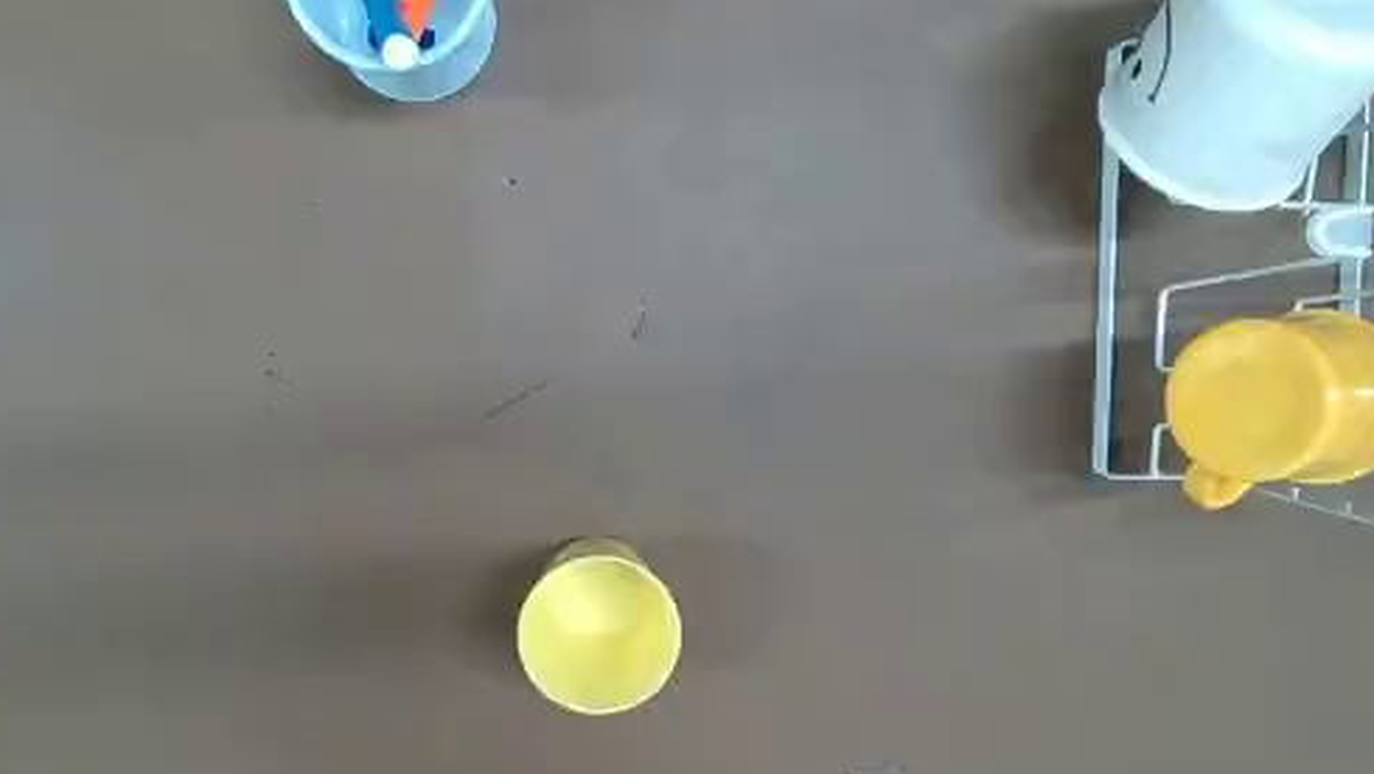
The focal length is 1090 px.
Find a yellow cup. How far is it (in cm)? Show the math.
Pixel: (598, 632)
Edges: (542, 576), (657, 691)
Size in pixels = sqrt((657 - 542)**2 + (691 - 576)**2) = 163 px
Physical size ~ 7.7 cm
Depth = focal length * physical size / size in pixels = 1090 * 7.7 / 163 = 51.5 cm
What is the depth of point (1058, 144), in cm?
56.1
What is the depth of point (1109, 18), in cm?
55.4
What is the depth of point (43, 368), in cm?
57.1
